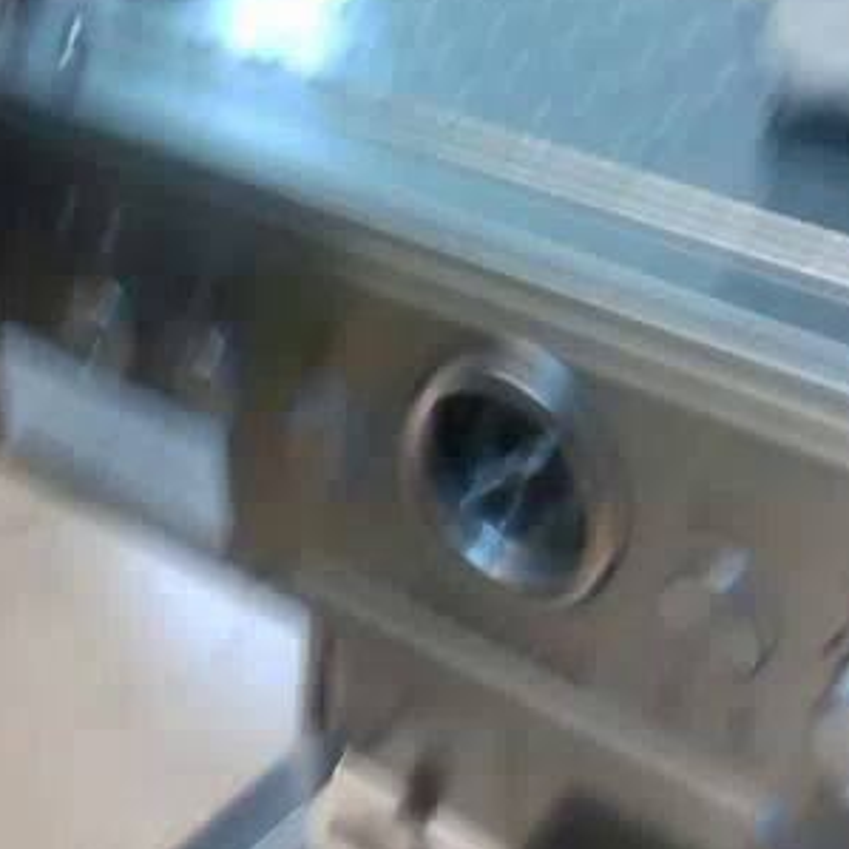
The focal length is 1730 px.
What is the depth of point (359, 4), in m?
0.365
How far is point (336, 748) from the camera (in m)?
0.517
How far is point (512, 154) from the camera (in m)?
0.304
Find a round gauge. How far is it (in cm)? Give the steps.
Position in the image: (501, 472)
Edge pixels: (464, 359), (551, 594)
Size in pixels = sqrt((551 - 464)**2 + (594 - 359)**2) = 251 px
True size ~ 4.4 cm
Distance from the camera = focal length * true size / size in pixels = 1730 * 4.4 / 251 = 30.3 cm
